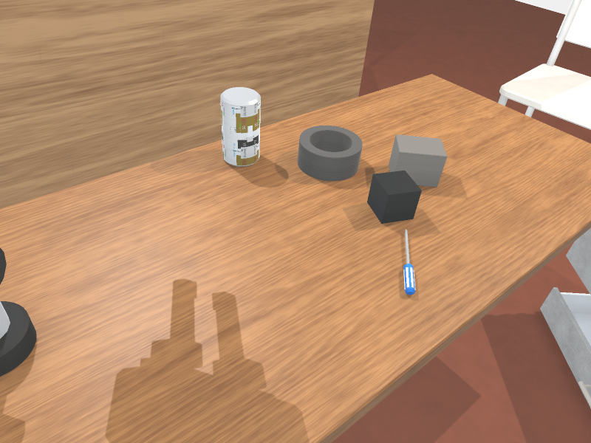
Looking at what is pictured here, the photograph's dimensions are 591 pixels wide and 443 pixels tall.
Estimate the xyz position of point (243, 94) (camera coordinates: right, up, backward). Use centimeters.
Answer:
(-8.6, 21.0, -75.4)

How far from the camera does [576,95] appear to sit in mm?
1639

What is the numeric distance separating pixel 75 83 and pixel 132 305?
0.549 m

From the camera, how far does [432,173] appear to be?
2.571 ft

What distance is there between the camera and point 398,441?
3.623ft

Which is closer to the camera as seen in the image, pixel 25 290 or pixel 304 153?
pixel 25 290

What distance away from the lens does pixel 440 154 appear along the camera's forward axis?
2.502 feet

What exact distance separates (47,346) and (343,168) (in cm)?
50.5

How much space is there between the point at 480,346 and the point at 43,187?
1.212 meters

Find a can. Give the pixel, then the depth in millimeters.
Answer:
(240, 125), 753 millimeters

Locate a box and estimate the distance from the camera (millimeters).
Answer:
(419, 159), 767 millimeters

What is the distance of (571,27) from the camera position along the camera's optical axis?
1.758 m

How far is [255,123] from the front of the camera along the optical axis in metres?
0.766

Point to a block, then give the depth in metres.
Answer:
(394, 196), 0.683 metres

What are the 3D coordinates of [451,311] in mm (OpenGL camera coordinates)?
(199, -115, -587)

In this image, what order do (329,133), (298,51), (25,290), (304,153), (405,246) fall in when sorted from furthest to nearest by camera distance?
1. (298,51)
2. (329,133)
3. (304,153)
4. (405,246)
5. (25,290)

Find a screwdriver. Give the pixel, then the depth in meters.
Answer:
(408, 271), 0.619 meters

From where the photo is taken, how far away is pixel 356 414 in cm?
47.9

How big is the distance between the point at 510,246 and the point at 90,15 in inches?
32.77

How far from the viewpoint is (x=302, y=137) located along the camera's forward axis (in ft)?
2.645

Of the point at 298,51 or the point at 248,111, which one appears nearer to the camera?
the point at 248,111
